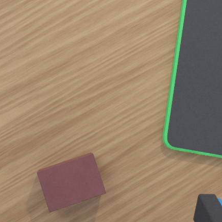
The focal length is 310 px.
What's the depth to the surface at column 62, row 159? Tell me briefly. It's 10.7 inches away.
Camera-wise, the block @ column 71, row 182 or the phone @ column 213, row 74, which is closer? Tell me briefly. The block is nearer.
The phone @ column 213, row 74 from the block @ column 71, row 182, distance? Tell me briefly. Roughly 6.2 inches in a straight line.
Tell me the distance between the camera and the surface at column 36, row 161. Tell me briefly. 10.6 inches, roughly.
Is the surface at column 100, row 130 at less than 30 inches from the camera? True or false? true
